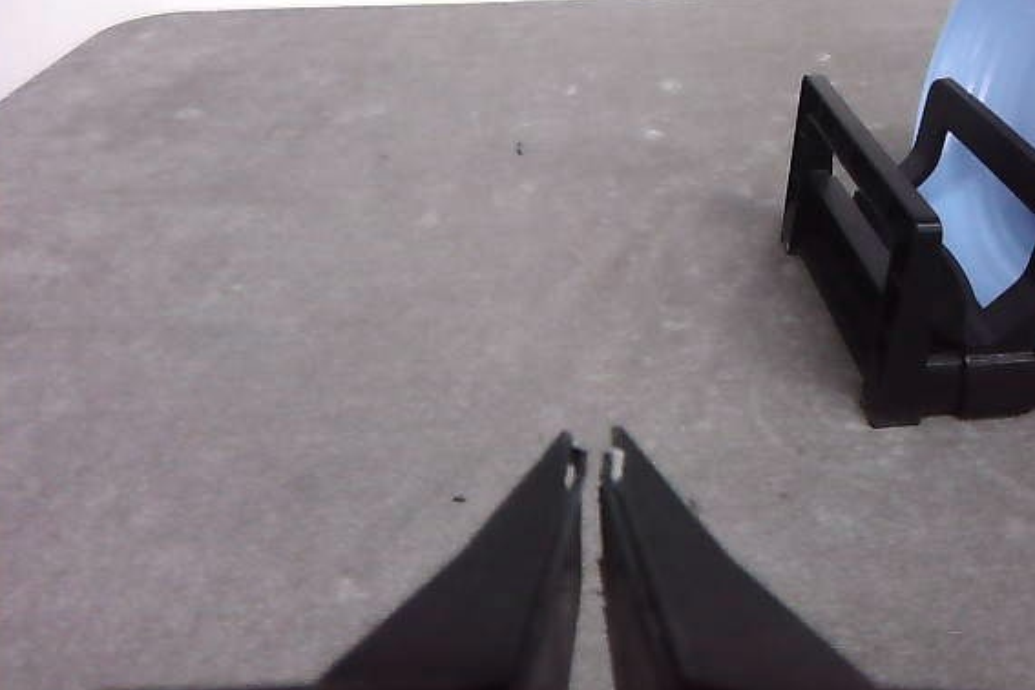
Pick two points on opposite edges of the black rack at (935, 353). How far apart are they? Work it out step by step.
Real span: about 13.0 cm
Edges: (950, 81), (976, 417)
Apparent span = sqrt((976 - 950)^2 + (417 - 81)^2) = 337 px
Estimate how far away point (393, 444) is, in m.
0.28
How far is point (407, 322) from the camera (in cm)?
33.5
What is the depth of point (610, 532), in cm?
9.6
